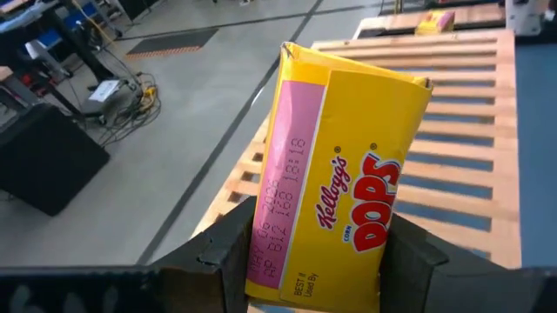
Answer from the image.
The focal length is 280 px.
Q: which of the slats @ <452, 165> and the yellow box @ <343, 165> does the camera see from farther away
Return JSON.
A: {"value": "slats"}
Q: When you look at this photo, can you tell me which of the two, the spot at <212, 57> or the spot at <131, 174>, is positioned farther away from the camera that took it? Return JSON.
A: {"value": "spot at <212, 57>"}
Q: Work out which of the spot at <94, 130> and the spot at <124, 49> is closer to the camera. Return JSON.
A: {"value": "spot at <94, 130>"}
Q: Which object has the greater depth, the spot at <410, 261> or the spot at <152, 60>? Return JSON.
A: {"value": "spot at <152, 60>"}
Q: What depth would a depth sensor at the camera report for the spot at <110, 181> (m)? Return JSON.
A: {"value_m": 2.19}
Q: Distance, the slats @ <452, 165> to the yellow box @ <343, 165> (m)? Return JSON.
A: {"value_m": 0.21}
